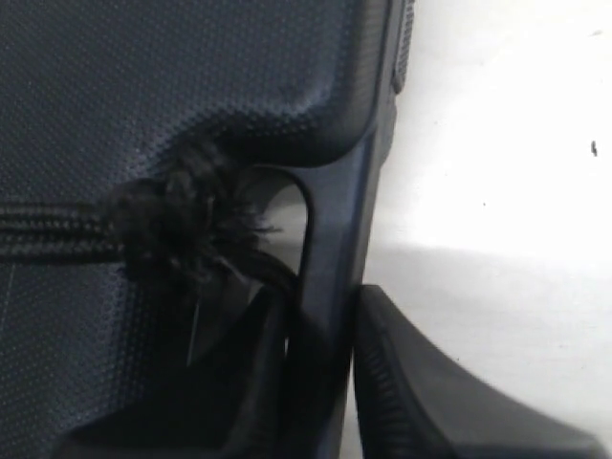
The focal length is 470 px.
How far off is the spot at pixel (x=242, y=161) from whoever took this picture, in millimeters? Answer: 111 mm
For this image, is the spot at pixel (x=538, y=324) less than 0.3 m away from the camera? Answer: Yes
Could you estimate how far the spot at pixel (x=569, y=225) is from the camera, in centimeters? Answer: 15.0 cm
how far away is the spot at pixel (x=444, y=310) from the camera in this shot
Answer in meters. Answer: 0.155 m
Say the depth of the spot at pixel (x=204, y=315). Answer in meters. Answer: 0.113 m
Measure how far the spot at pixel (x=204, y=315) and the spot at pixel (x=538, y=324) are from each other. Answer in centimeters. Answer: 10.4 cm
